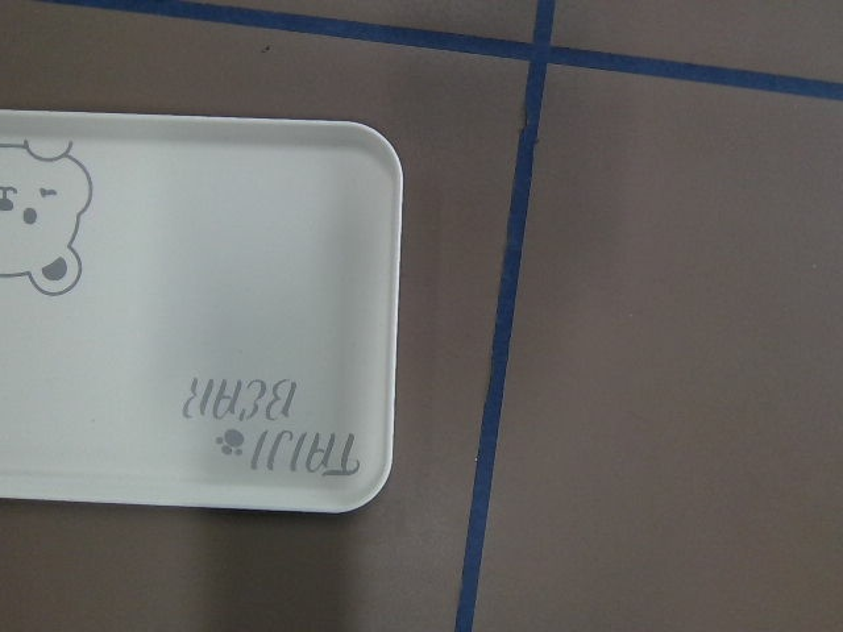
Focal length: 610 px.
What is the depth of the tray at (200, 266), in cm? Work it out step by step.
Actual size ~ 22.6 cm
Opposite edges: (188, 505), (202, 117)
Size in pixels = sqrt((202 - 188)**2 + (505 - 117)**2) = 388 px
Distance = focal length * actual size / size in pixels = 610 * 22.6 / 388 = 35.5 cm
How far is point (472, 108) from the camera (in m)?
0.356
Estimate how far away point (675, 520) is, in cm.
36.1
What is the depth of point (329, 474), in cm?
35.9
